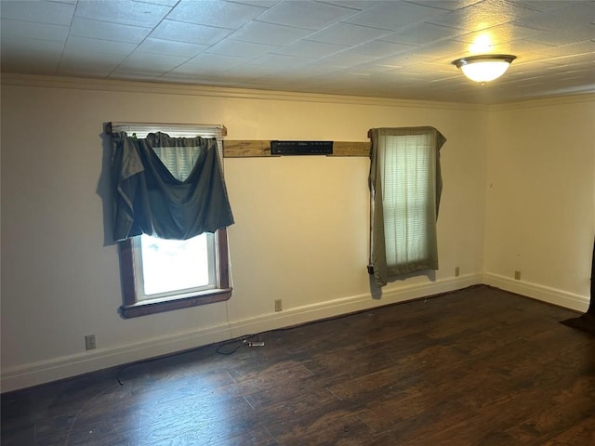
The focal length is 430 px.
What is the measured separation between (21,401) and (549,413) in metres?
3.62

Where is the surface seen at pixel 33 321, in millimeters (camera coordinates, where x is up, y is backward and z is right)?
(-743, -3211, -1986)

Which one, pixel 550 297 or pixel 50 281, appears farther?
pixel 550 297

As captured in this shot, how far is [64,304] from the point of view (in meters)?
3.31

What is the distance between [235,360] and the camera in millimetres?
3607

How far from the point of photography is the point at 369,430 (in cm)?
267

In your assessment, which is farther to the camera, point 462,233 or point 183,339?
point 462,233

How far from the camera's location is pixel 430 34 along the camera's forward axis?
2.17m

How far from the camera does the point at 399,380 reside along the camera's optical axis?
3.27m

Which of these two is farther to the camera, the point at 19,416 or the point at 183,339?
the point at 183,339

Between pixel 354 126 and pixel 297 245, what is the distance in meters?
1.38

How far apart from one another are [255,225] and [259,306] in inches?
31.2

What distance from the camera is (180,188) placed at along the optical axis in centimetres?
360

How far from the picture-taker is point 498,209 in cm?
544

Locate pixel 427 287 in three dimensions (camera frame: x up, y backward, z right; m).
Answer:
(-0.79, -5.20, 1.58)

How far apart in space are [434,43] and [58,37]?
6.33 feet

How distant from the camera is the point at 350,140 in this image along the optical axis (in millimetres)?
4445

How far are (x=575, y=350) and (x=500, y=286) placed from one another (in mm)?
1819

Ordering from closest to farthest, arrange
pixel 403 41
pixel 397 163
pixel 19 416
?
pixel 403 41
pixel 19 416
pixel 397 163

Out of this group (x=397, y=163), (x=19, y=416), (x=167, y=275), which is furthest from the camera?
(x=397, y=163)

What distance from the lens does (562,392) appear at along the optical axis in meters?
3.05

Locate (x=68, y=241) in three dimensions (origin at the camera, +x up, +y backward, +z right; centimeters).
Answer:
(-14, -329, -176)

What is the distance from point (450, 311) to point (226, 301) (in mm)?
2477
